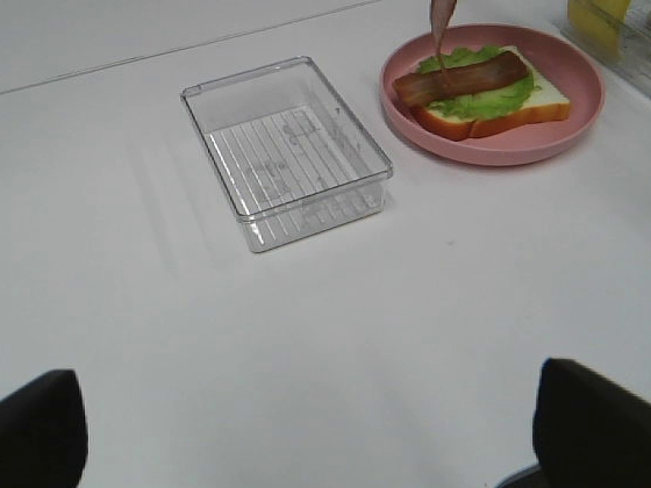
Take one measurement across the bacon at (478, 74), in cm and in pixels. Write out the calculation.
Actual span ≈ 12.6 cm
Edges: (398, 94), (524, 64)
Span in pixels = √((524 - 398)² + (94 - 64)²) = 130 px
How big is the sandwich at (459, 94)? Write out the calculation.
Actual span ≈ 13.9 cm
Edges: (407, 106), (543, 76)
Span in pixels = √((543 - 407)² + (106 - 76)²) = 139 px
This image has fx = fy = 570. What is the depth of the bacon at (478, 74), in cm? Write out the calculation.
Distance = focal length × actual span / span in pixels = 570 × 12.6 / 130 = 55.2 cm
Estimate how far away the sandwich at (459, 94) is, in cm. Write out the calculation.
Distance = focal length × actual span / span in pixels = 570 × 13.9 / 139 = 57.0 cm
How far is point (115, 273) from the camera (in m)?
0.47
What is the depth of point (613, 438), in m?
0.10
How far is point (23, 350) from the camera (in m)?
0.42
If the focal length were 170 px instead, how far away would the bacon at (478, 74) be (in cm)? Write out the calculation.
Distance = focal length × actual span / span in pixels = 170 × 12.6 / 130 = 16.5 cm
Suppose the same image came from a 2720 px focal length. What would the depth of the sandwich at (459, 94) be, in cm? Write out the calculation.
Distance = focal length × actual span / span in pixels = 2720 × 13.9 / 139 = 272.0 cm
